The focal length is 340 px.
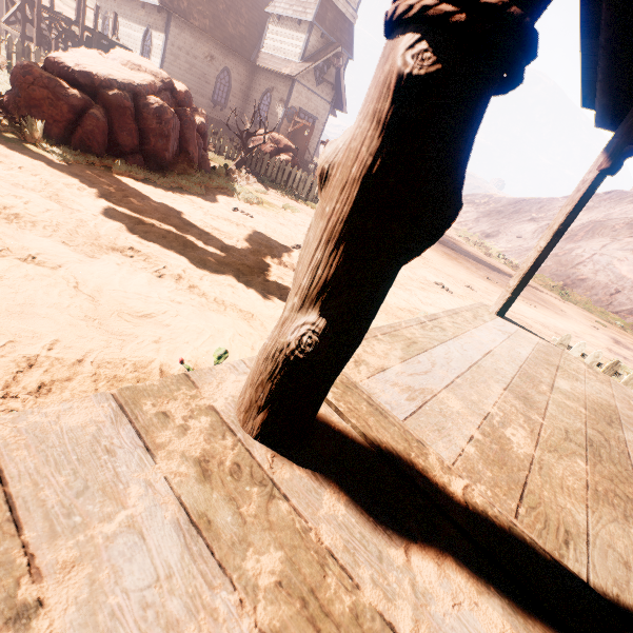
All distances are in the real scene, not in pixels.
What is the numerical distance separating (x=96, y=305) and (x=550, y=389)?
3946 mm

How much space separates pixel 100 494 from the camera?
0.80 metres

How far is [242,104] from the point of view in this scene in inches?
949

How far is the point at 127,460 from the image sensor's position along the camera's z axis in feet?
2.94

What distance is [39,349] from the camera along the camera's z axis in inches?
91.0

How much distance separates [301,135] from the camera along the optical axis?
75.4 feet

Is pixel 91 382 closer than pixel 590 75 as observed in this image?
Yes

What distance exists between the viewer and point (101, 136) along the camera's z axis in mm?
6658

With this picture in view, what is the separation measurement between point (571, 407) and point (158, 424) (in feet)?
9.79

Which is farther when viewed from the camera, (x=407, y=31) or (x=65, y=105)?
(x=65, y=105)

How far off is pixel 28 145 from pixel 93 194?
6.62 feet

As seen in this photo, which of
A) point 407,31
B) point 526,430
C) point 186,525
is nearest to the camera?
point 407,31

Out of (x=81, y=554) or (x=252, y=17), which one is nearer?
(x=81, y=554)

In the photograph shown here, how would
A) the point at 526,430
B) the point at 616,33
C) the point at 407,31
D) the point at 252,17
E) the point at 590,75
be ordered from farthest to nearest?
the point at 252,17
the point at 590,75
the point at 616,33
the point at 526,430
the point at 407,31

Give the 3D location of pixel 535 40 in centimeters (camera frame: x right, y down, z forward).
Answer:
(41, -52, 64)

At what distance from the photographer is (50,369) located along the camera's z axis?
2210 millimetres

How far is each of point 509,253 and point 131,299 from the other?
1568 inches

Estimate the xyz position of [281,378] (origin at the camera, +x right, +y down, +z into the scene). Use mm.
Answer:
(-105, 189, 1016)

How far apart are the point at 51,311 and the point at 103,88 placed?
20.3 ft

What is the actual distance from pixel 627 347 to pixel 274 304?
714 inches

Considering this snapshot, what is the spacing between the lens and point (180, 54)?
65.5 ft

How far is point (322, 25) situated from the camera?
67.4ft

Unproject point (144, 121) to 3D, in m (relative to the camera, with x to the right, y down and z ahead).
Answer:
(-3.61, -4.09, 7.27)
